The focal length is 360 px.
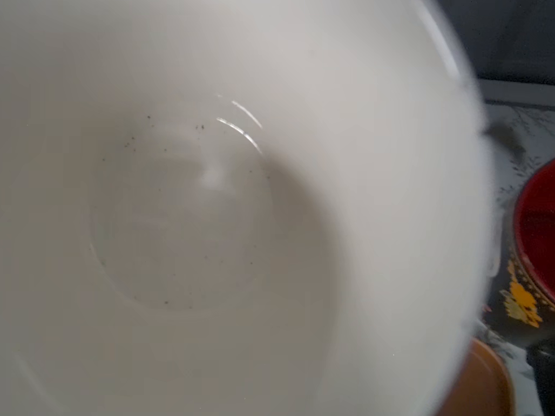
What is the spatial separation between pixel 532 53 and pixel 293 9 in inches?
16.14

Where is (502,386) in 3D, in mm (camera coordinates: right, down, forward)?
(156, 121, 302)

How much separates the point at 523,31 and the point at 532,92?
55 millimetres

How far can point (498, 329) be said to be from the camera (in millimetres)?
311

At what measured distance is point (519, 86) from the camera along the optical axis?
1.312 feet

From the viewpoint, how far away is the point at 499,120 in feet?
1.259

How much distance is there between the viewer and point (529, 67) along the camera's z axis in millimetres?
400

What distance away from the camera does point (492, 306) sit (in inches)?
11.51

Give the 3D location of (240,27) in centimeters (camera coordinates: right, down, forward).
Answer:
(-0.7, -2.9, 6.2)

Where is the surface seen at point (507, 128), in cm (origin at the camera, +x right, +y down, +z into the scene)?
(19.9, -6.7, 38.1)

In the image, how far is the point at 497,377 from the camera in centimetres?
30.6

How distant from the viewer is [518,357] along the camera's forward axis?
317 millimetres

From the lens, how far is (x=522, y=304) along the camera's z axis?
0.831ft

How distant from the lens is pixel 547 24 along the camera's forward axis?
1.174 feet
